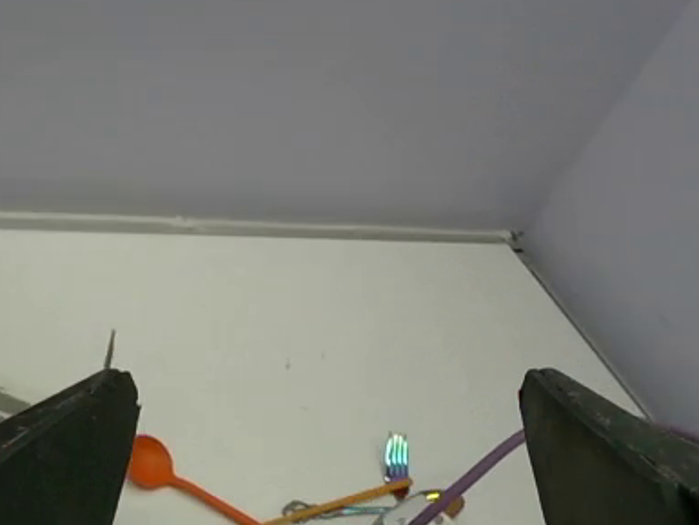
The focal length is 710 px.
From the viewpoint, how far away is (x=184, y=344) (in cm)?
65.9

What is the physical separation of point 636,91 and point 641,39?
0.232 ft

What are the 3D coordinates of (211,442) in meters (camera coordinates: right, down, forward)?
(-0.115, 0.151, 0.588)

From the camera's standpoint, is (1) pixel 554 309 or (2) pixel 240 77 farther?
(1) pixel 554 309

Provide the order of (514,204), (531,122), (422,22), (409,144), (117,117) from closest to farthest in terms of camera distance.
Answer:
(117,117) → (422,22) → (409,144) → (531,122) → (514,204)

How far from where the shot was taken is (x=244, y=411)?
0.626m

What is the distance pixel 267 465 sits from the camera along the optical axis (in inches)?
23.32

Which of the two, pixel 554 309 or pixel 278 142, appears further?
pixel 554 309

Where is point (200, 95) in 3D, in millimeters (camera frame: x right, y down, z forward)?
(-149, -166, 720)

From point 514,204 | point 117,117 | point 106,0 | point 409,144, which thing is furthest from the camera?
point 514,204

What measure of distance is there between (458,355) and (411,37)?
354 millimetres

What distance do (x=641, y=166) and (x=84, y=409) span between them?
94.5 cm

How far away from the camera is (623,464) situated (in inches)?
3.69

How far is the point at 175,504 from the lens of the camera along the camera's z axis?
53.1cm

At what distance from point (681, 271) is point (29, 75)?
0.771 m

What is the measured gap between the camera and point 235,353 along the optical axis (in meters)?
0.677

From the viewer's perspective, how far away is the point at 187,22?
0.661m

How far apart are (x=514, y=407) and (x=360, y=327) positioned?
19.3cm

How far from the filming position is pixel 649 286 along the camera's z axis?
933mm

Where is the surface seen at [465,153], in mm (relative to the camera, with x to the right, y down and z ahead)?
(152, -142, 939)

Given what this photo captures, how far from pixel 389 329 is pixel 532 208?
1.333 ft

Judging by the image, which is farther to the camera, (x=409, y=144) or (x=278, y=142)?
(x=409, y=144)

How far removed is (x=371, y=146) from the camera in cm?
86.2
